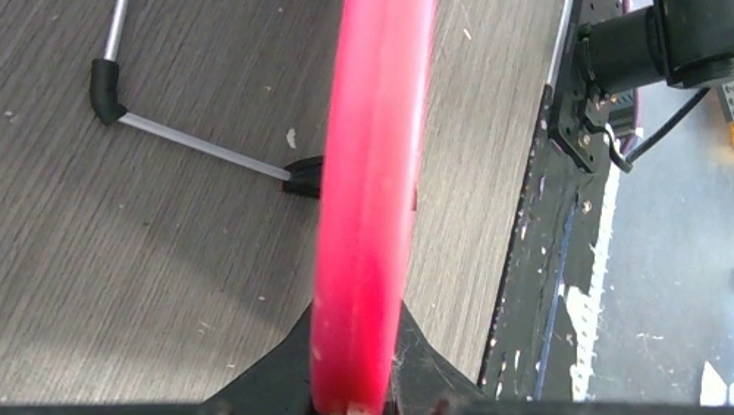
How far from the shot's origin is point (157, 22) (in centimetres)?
28.1

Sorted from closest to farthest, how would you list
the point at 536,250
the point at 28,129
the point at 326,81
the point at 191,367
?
1. the point at 28,129
2. the point at 191,367
3. the point at 326,81
4. the point at 536,250

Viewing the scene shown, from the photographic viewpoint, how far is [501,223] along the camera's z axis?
44.6 centimetres

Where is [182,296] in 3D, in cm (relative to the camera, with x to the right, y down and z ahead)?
(-7.9, 3.9, 27.1)

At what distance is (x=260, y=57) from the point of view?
1.042ft

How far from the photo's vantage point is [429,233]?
39.0cm

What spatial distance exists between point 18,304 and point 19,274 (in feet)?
0.035

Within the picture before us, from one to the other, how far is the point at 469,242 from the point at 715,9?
246 mm

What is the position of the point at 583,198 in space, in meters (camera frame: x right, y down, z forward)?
(0.181, -0.007, 0.532)

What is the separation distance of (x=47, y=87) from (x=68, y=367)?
107 mm

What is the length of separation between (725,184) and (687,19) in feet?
1.388

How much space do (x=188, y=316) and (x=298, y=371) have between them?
7.55 inches

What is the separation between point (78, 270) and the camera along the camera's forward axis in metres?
0.242

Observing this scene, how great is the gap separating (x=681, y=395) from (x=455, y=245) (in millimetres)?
379

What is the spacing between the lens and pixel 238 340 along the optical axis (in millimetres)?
287

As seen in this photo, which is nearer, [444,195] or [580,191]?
[444,195]

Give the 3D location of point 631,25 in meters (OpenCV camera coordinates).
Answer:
(0.214, -0.147, 0.516)

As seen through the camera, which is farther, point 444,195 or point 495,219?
point 495,219

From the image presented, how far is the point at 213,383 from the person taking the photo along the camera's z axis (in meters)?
0.275

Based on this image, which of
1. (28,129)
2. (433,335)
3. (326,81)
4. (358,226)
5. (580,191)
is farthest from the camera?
(580,191)

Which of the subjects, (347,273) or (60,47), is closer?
(347,273)

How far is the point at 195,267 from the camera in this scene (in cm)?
27.7

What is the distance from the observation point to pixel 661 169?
0.663 m
